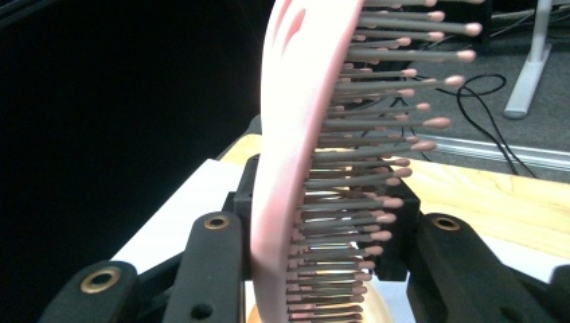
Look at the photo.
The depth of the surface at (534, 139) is 103cm.
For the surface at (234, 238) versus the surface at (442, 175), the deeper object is the surface at (442, 175).
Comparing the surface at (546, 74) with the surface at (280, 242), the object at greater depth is the surface at (546, 74).
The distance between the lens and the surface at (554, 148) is 98cm.
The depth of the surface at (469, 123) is 120cm.
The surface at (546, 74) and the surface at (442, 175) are 133cm apart.
